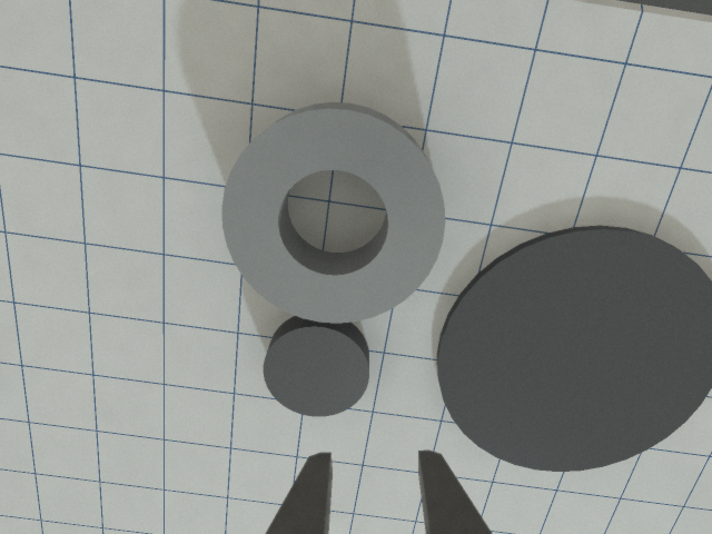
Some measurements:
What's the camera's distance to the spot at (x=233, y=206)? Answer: 15.0 centimetres.
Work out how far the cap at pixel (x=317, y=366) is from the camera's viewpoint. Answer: 17.9 centimetres.
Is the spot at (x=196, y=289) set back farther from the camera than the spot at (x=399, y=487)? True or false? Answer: False.
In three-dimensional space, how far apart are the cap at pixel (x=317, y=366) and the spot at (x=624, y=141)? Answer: 12.1 centimetres.
